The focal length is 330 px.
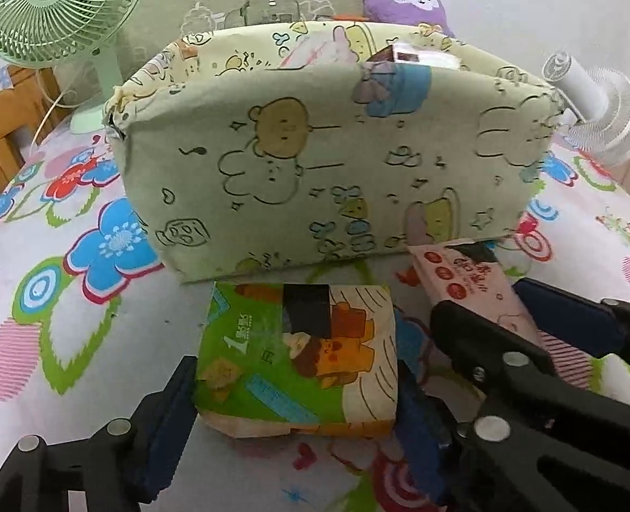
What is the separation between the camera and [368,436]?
0.355 feet

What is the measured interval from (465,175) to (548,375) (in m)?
0.10

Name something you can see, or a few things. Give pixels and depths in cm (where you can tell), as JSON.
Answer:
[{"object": "pale green cartoon-print fabric box", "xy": [331, 169], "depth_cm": 12.1}, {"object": "white fan", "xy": [605, 115]}, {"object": "green tissue pack", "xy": [298, 362], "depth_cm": 10.5}]

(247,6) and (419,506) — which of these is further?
(247,6)

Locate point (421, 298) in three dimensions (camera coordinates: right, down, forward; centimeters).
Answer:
(5.1, 2.0, 15.1)

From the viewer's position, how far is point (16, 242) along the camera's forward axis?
191 mm

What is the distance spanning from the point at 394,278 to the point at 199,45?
0.662 ft

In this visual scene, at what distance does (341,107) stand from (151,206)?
7.7 centimetres

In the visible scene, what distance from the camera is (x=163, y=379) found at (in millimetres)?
123

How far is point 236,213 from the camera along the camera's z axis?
0.410 feet

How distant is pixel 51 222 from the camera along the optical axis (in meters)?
0.20

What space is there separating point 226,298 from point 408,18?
0.49m

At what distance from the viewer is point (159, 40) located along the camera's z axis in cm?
42.0

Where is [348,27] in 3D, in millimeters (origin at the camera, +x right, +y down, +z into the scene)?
(27, -169, 201)

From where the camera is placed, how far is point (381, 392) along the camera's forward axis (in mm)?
97

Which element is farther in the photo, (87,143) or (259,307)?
(87,143)

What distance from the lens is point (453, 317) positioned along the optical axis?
0.10 metres

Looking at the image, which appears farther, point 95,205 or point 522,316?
point 95,205
